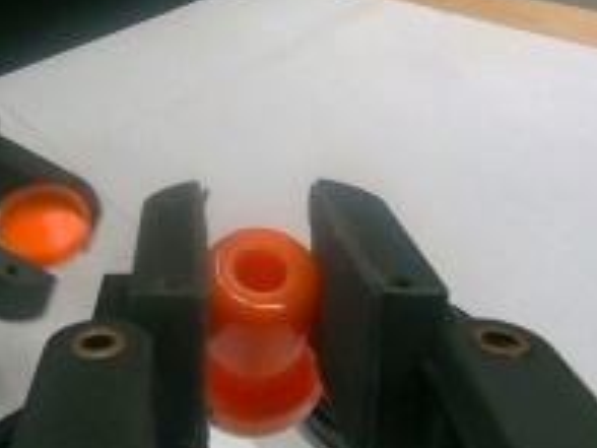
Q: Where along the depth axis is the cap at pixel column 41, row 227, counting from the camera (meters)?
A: 0.178 meters.
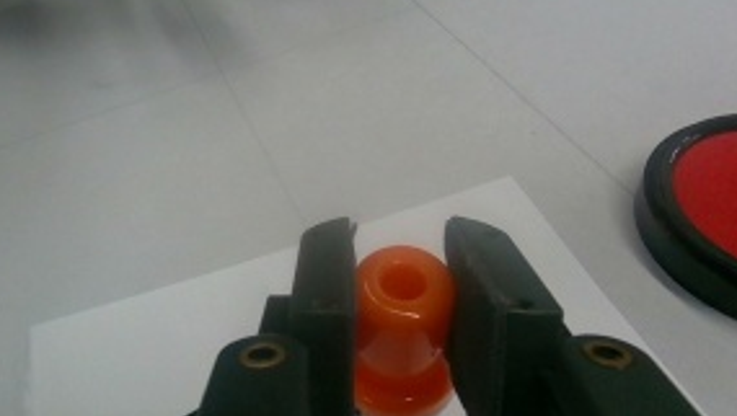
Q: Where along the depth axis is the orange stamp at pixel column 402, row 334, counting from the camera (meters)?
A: 0.090 meters.
